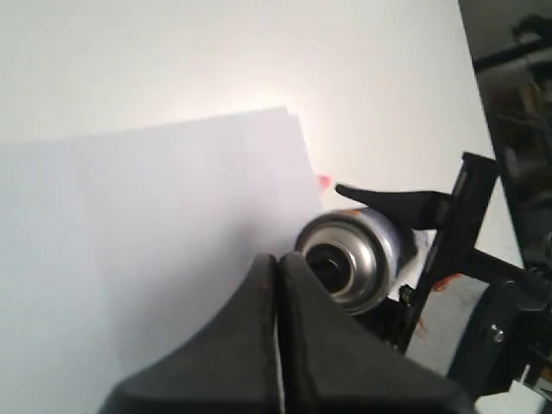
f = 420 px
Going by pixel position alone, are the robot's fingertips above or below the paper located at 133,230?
below
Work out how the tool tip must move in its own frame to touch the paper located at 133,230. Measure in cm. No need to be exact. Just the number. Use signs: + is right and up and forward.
-9, -5, 14
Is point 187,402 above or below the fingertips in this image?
below
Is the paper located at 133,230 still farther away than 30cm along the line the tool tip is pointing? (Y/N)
N
